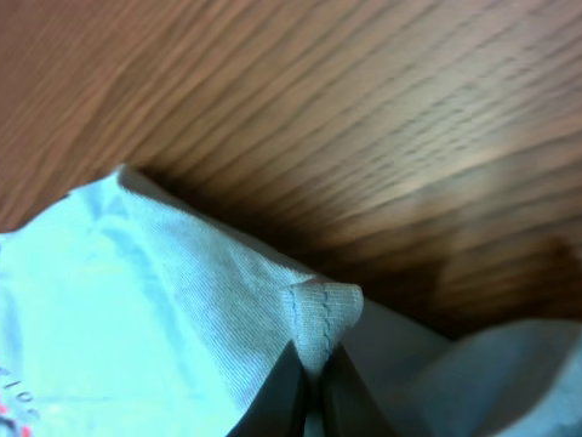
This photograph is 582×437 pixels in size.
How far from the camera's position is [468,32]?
130 millimetres

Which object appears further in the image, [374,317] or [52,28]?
[52,28]

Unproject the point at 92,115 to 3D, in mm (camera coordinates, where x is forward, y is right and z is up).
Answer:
(234, -115, 60)

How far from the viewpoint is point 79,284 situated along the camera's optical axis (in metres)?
0.269

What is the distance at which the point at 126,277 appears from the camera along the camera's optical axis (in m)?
0.241

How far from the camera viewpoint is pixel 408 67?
0.142 m

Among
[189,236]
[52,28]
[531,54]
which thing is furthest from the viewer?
[52,28]

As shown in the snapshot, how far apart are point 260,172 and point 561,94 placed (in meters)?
0.121

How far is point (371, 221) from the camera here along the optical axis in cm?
16.1

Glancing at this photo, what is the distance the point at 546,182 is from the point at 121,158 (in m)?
0.210

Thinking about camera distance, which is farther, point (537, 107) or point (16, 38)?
point (16, 38)

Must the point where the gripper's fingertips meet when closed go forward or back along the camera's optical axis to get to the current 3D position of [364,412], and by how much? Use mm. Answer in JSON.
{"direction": "back", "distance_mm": 35}

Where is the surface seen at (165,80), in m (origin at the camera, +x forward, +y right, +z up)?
(0.201, -0.063, 0.070)

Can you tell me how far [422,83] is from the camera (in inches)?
5.54

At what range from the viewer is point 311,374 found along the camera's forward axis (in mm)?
82

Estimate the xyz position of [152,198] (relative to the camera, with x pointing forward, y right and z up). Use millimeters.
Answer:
(201, -69, 10)

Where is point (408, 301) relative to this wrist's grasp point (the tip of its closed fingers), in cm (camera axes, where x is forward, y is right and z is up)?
(6.5, 4.3, 0.0)

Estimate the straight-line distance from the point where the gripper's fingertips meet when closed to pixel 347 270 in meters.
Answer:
0.079

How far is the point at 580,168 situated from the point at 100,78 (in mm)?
234

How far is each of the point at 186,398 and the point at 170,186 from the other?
12.7cm

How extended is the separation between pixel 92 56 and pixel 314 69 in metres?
0.139

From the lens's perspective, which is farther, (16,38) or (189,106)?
(16,38)

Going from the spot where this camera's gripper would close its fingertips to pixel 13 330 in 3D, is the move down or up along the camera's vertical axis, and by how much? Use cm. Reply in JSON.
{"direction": "down", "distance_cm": 5.6}

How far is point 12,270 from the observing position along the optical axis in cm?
30.4

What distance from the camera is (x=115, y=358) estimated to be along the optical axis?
26.8 cm

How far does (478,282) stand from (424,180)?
0.142 feet

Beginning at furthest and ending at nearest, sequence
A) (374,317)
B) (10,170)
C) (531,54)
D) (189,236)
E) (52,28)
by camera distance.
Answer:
(10,170) > (52,28) > (189,236) > (374,317) > (531,54)
